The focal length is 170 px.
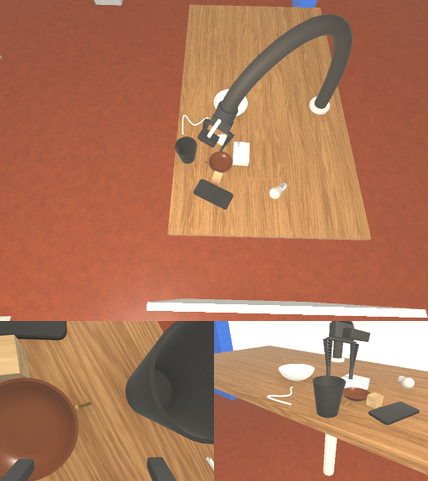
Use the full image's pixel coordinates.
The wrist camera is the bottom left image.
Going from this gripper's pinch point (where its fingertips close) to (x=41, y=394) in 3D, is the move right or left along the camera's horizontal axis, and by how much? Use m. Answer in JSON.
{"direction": "left", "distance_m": 0.056}

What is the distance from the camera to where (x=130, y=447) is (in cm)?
19.4

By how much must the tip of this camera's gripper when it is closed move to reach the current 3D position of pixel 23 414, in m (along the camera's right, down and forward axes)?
(-0.075, -0.030, 0.056)

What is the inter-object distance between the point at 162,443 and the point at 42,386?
0.498ft

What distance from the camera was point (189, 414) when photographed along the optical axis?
6.29 inches

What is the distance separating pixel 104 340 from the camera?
0.639ft

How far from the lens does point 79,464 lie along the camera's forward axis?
18.3 centimetres

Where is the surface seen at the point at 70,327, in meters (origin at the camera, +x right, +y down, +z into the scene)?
(-0.041, -0.084, 0.188)

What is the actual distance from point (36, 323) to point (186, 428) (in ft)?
0.58

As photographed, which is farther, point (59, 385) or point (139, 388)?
point (59, 385)

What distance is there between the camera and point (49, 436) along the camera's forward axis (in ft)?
0.57

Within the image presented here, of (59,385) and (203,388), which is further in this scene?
(59,385)

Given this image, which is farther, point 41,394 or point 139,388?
point 41,394

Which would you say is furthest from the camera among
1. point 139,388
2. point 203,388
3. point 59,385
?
point 59,385

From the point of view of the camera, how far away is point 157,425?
0.662ft

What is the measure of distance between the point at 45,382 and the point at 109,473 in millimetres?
121

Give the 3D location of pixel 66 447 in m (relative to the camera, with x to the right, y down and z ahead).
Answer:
(-0.041, 0.047, 0.167)

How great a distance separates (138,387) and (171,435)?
10.5 cm

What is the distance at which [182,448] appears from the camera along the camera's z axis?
0.21 metres

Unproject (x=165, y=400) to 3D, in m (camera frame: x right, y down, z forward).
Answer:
(0.070, -0.001, 0.201)

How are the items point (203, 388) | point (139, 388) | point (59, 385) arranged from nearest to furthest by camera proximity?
point (139, 388)
point (203, 388)
point (59, 385)

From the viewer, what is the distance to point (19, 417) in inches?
6.71

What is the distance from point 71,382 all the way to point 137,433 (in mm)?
97

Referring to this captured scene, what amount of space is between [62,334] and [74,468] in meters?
0.15

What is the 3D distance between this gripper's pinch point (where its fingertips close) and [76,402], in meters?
0.09

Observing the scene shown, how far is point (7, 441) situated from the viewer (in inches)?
6.59
